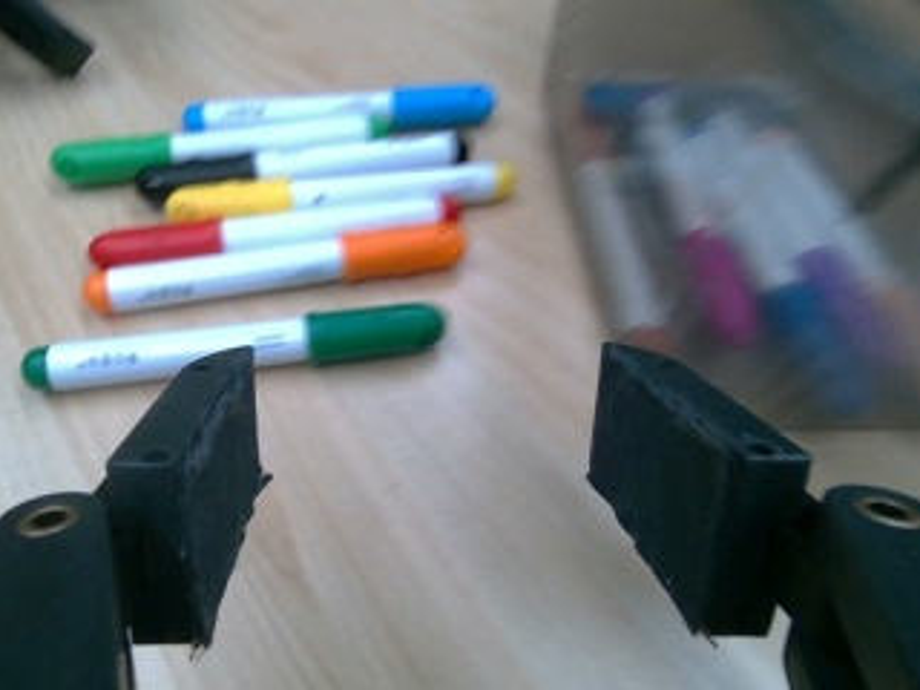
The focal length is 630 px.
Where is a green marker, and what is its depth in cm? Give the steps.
Position in the image: (99, 162)
Edge pixels: (53, 166), (387, 134)
Apparent size = sqrt((387 - 53)^2 + (166 - 134)^2) = 336 px
Real size ≈ 13.3 cm
Depth = focal length * real size / apparent size = 630 * 13.3 / 336 = 24.9 cm
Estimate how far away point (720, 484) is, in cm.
7.2
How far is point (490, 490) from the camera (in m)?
0.191
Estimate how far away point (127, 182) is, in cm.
25.5
